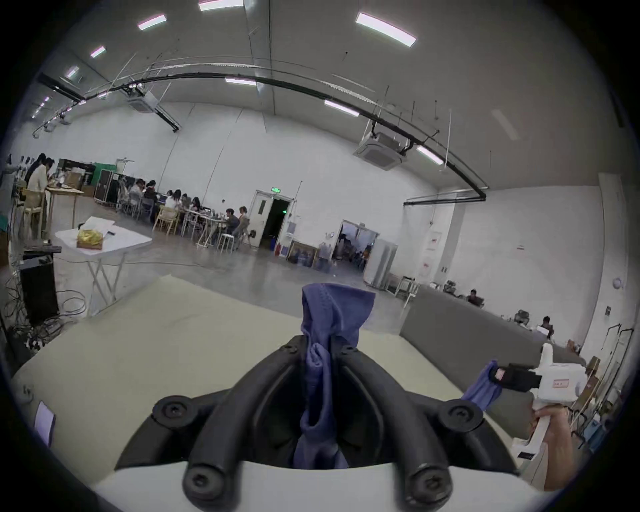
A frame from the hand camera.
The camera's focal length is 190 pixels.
Looking through the camera, the spot at pixel (244,333) is about 88 cm away.
When the spot at pixel (318,264) and the spot at pixel (192,262) are compared by camera distance, the farther is the spot at pixel (318,264).
Measured from the camera, the spot at pixel (440,334) is 111 cm away.
Checking the spot at pixel (246,367) against the spot at pixel (403,273), the one with less depth is the spot at pixel (246,367).
The camera is separated from the spot at pixel (432,262) by 751 cm.
Between the spot at pixel (318,264) and the spot at pixel (192,262), the distance is 451 cm.
